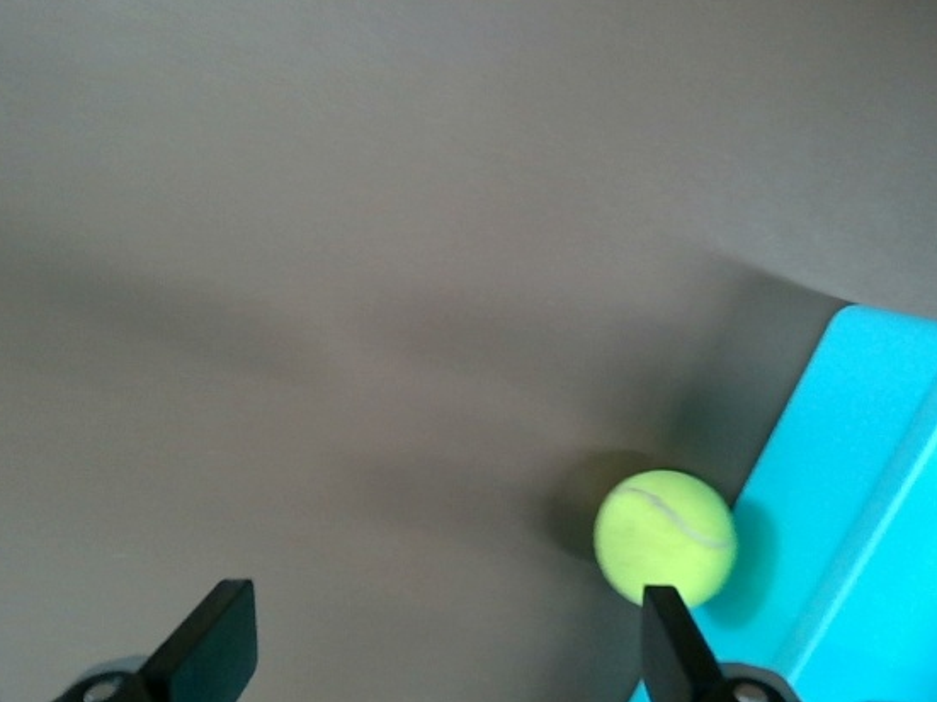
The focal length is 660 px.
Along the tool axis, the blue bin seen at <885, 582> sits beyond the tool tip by 21.1 cm.
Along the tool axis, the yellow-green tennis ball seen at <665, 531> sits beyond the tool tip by 14.3 cm.
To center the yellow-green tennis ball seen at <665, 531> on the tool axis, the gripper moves 9.2 cm right and 3.8 cm down.
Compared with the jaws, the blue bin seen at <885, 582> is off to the right.
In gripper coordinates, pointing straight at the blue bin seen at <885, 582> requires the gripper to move down.
